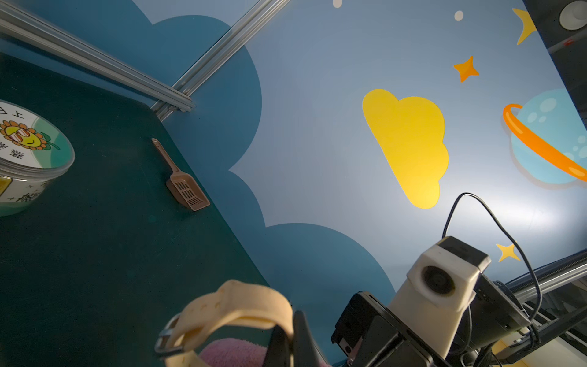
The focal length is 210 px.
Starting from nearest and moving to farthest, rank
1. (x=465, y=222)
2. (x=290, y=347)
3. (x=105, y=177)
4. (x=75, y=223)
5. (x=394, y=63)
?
1. (x=290, y=347)
2. (x=75, y=223)
3. (x=105, y=177)
4. (x=394, y=63)
5. (x=465, y=222)

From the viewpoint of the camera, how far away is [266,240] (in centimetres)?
65.8

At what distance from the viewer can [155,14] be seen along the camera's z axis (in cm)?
41.3

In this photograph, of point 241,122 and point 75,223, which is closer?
point 75,223

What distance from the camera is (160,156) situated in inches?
20.13

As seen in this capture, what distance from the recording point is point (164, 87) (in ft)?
1.702

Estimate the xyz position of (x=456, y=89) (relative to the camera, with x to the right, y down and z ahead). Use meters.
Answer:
(0.430, -0.265, 0.528)

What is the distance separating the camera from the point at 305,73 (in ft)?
1.856

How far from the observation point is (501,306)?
0.638 ft

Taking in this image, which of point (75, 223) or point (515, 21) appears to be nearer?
point (75, 223)

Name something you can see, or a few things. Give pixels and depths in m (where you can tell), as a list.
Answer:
- strap (241, 302)
- scoop (186, 187): 0.500 m

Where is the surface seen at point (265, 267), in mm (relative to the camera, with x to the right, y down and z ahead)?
(-78, 207, 673)

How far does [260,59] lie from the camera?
0.574 meters

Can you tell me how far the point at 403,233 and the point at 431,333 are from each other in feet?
1.615

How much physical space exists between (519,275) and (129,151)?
1047mm

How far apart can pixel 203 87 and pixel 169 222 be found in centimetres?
39.4

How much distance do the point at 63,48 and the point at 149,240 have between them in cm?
31.2

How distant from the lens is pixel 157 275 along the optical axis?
348mm
